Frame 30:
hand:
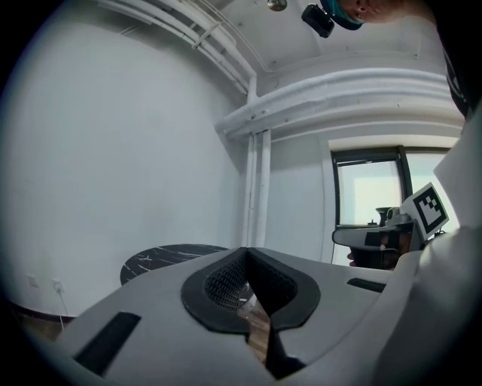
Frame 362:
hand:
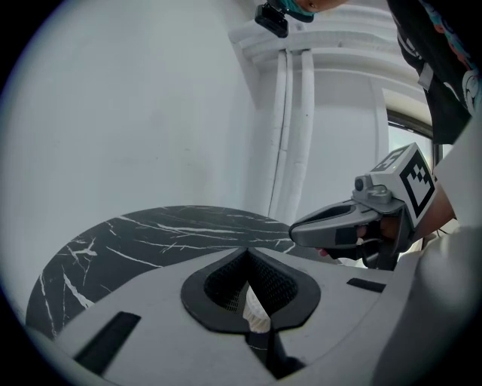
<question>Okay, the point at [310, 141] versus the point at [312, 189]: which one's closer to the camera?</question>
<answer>The point at [310, 141]</answer>
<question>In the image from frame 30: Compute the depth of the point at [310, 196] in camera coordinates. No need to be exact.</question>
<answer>About 96 cm</answer>
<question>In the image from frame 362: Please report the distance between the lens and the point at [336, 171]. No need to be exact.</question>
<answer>About 64 cm</answer>
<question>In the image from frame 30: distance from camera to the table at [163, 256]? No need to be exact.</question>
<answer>About 59 cm</answer>
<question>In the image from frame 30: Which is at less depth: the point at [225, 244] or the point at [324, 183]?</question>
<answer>The point at [324, 183]</answer>
